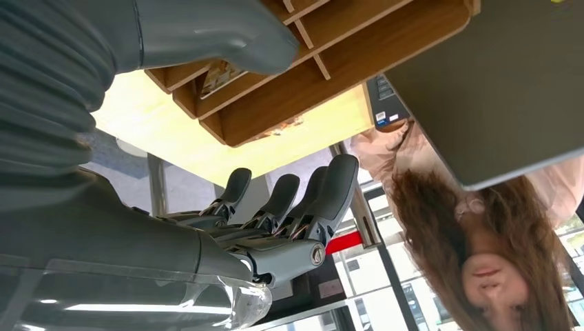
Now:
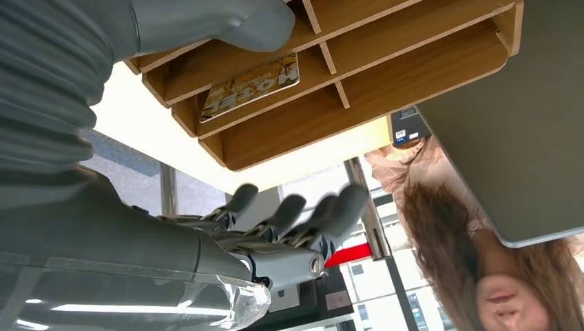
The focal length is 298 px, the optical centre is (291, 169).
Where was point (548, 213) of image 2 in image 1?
[504, 155]
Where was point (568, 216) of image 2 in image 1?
[521, 155]
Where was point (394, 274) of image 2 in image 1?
[389, 265]
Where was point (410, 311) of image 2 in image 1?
[406, 302]
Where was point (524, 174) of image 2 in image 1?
[483, 124]
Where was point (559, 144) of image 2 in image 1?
[514, 95]
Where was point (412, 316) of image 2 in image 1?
[408, 307]
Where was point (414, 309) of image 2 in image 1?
[411, 302]
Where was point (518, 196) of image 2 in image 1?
[478, 143]
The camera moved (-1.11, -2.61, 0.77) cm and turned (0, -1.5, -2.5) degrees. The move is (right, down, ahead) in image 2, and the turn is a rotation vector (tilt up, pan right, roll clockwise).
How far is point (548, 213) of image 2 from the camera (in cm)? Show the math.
Match in image 1: (504, 155)
Lens distortion: small
Without the rotation = (504, 155) rotated by (0, 1.5, 2.5) degrees = (516, 164)
Parallax in y = 164 - 213 = -49 px
Pixels from centre = 164 - 169 = -5 px
Depth = (focal length * move down - pixels from centre * move ahead) / parallax = (298 * (-2.61) - (-5) * 0.77) / (-49) = (-777.78 - (-3.85)) / (-49) = -773.93 / (-49) = 15.8 cm
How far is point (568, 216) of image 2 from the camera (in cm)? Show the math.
Match in image 1: (521, 155)
Lens distortion: small
Without the rotation = (521, 155) rotated by (0, 1.5, 2.5) degrees = (534, 165)
Parallax in y = 165 - 216 = -51 px
Pixels from centre = 165 - 169 = -4 px
Depth = (focal length * move down - pixels from centre * move ahead) / parallax = (298 * (-2.61) - (-4) * 0.77) / (-51) = (-777.78 - (-3.08)) / (-51) = -774.7 / (-51) = 15.2 cm
